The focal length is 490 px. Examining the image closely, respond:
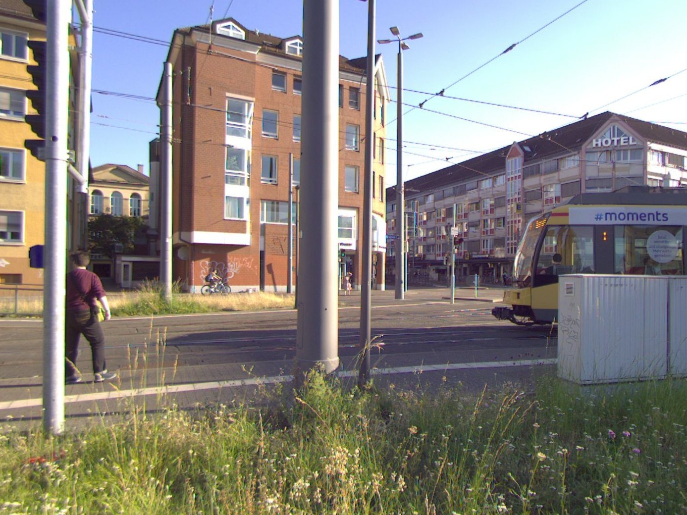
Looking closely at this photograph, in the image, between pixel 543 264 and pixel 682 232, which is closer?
pixel 543 264

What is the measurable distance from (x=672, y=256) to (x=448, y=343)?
5.96 metres

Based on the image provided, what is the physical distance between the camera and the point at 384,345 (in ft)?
28.3

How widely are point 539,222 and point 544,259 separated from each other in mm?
2432

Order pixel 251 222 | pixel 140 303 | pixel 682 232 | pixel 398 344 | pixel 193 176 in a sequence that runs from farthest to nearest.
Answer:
pixel 251 222 → pixel 193 176 → pixel 140 303 → pixel 682 232 → pixel 398 344

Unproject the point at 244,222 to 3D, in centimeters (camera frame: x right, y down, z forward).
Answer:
(-686, -236, 3488)

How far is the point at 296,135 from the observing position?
449cm

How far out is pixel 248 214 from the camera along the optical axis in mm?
35892

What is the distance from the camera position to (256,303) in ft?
66.4

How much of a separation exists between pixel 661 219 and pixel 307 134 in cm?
999

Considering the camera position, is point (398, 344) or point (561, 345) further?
point (398, 344)

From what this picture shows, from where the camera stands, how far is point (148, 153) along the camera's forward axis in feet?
247

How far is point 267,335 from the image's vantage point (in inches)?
411

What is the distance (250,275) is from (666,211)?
28858 mm

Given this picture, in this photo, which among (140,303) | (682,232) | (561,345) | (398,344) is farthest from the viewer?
(140,303)

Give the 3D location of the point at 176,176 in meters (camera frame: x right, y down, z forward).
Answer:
(-11.19, -5.25, 33.83)

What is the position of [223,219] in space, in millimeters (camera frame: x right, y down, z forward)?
(-8178, -2486, 34057)

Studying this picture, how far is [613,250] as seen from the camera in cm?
1325

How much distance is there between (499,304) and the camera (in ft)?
42.6

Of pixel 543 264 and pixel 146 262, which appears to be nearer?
pixel 543 264

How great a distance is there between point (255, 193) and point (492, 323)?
26.2 m

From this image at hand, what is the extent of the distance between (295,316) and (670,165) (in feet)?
218

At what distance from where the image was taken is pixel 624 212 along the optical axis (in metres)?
10.8
